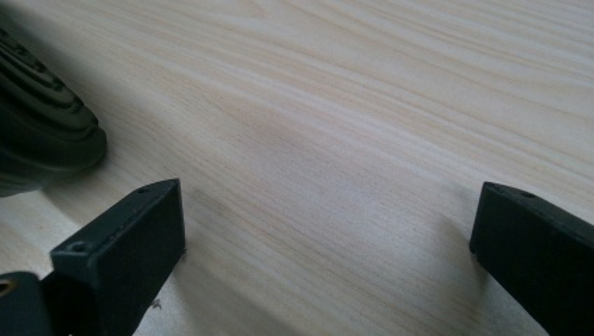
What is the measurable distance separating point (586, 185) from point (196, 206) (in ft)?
0.47

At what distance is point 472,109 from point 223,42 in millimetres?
114

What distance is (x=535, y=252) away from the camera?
6.6 centimetres

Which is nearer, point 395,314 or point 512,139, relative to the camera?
point 395,314

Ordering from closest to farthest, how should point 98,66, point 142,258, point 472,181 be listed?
1. point 142,258
2. point 472,181
3. point 98,66

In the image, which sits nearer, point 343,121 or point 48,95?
point 48,95

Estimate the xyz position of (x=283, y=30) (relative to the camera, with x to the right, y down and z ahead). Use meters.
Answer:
(-0.006, -0.067, 0.147)

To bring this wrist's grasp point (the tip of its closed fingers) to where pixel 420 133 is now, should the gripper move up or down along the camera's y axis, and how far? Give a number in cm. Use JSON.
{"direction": "up", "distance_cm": 2.0}

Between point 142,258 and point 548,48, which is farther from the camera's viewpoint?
point 548,48

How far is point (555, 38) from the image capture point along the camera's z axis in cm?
14.4

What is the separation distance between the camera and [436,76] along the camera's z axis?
134mm

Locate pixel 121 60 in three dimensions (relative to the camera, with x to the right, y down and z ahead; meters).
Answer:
(-0.080, -0.049, 0.139)

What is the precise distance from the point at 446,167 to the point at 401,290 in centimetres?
4.9

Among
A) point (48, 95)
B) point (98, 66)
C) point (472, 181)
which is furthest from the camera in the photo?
point (98, 66)

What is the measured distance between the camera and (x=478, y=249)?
97 millimetres

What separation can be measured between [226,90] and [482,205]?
0.10m

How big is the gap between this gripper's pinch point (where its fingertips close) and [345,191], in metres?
0.009

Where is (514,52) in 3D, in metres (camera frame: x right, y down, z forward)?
(0.101, -0.054, 0.140)

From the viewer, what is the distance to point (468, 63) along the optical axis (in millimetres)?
137

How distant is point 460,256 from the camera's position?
100 millimetres

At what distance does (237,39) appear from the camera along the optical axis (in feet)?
0.47

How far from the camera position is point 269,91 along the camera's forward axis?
130 mm

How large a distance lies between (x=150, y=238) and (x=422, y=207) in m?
0.09

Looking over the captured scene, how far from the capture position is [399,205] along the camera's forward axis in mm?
108

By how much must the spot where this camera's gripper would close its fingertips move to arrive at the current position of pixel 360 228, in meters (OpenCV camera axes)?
(0.013, 0.014, -0.008)

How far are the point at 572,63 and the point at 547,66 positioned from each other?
1.2cm

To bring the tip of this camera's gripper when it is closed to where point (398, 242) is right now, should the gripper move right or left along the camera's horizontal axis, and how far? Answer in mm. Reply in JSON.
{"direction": "right", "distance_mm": 26}
